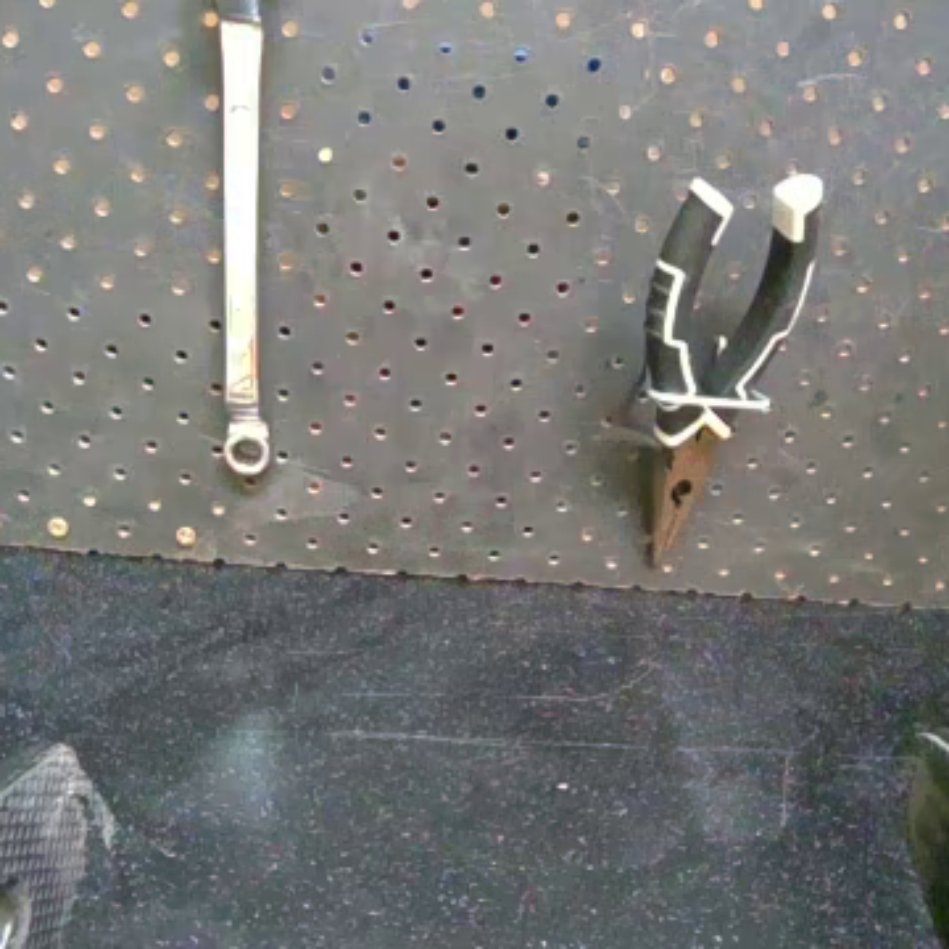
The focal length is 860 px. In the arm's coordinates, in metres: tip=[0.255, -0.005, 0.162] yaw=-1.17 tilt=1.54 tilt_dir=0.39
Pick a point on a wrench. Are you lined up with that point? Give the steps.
Wrench: at (243, 238)
Spot straight below the gripper: below the picture
Offset right in the picture ≈ -0.097 m
Offset up in the picture ≈ 0.235 m
Picture right, in the arm's axes = (cos(yaw), sin(yaw)) = (cos(-1.17), sin(-1.17)) = (0.390, -0.921)
Picture up, in the arm's axes = (-sin(yaw), cos(yaw)) = (0.921, 0.390)
Move = offset right * picture right + offset up * picture up = -0.097 * (0.390, -0.921) + 0.235 * (0.921, 0.390) = (0.179, 0.181) m
Goal = tip + move = (0.255, -0.005) + (0.179, 0.181) = (0.434, 0.176) m
Length of the move = sqrt(0.179^2 + 0.181^2) = 0.255 m
Lined up (within 0.02 m)? 0.255 >= 0.02, so no
